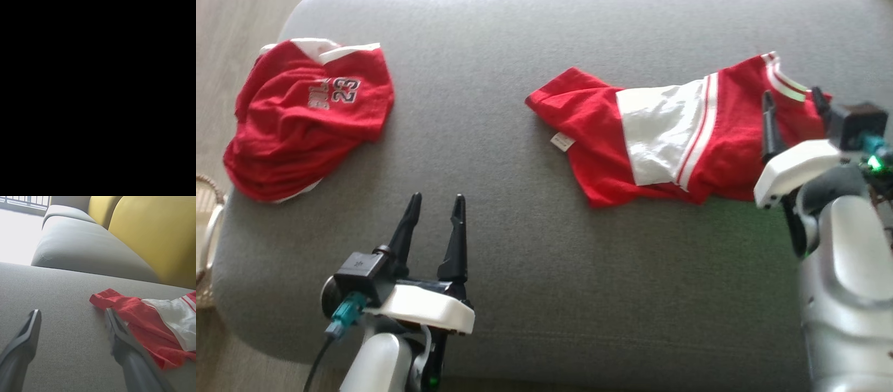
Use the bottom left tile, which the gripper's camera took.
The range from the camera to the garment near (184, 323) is 315 mm.
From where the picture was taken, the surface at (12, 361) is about 65 mm away.
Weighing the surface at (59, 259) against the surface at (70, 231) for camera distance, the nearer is the surface at (59, 259).
